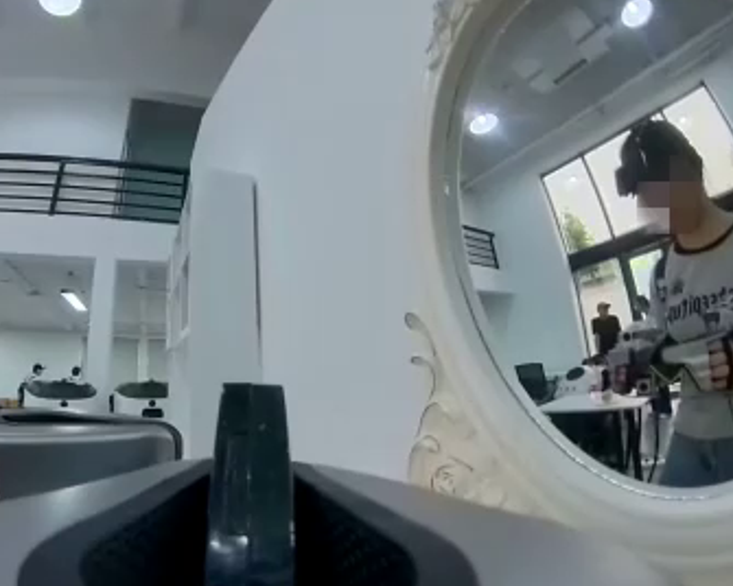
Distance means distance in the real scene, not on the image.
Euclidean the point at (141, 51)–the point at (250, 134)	3.68 metres
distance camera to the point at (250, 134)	1.30 metres
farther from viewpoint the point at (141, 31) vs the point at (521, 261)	the point at (141, 31)
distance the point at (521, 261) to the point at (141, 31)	4.90 metres
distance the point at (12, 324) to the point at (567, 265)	6.88 metres
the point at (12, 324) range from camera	3.50 metres
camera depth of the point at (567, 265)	0.36 metres
